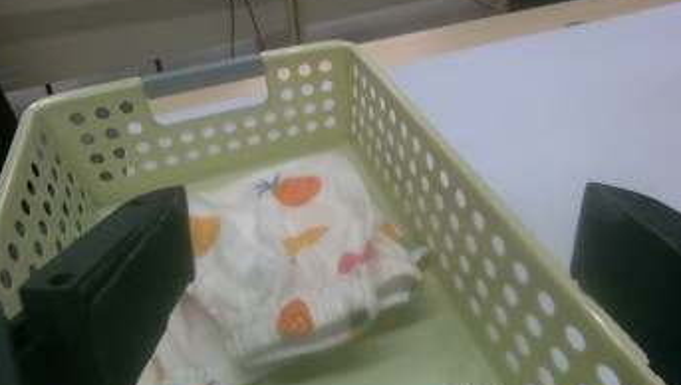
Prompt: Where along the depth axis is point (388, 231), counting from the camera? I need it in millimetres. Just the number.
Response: 259

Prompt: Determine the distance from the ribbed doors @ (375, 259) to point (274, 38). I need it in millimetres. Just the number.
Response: No ribbed doors visible.

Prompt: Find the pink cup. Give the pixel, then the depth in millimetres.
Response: Not in this picture.

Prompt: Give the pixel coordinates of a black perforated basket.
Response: Can't see any black perforated basket.

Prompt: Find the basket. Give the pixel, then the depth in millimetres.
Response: (217, 78), 283 mm

